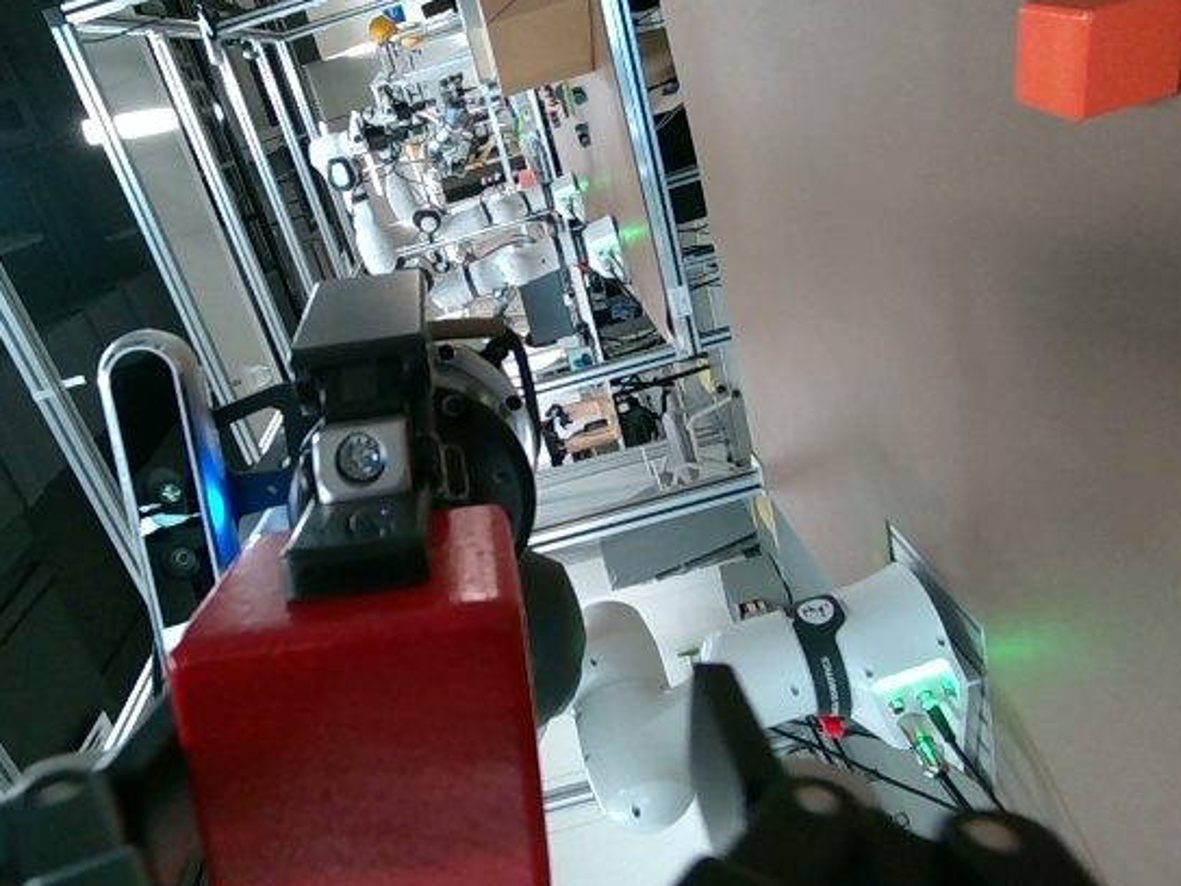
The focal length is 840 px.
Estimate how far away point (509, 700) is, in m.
0.12
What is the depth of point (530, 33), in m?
2.12
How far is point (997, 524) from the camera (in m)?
0.69
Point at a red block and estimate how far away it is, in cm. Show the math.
Pixel: (357, 728)
Edges: (180, 737), (530, 699)
Size in pixels = √((530 − 180)² + (737 − 699)²) = 352 px
True size ≈ 5.1 cm
Distance from the camera = focal length × true size ÷ size in pixels = 840 × 5.1 ÷ 352 = 12.2 cm
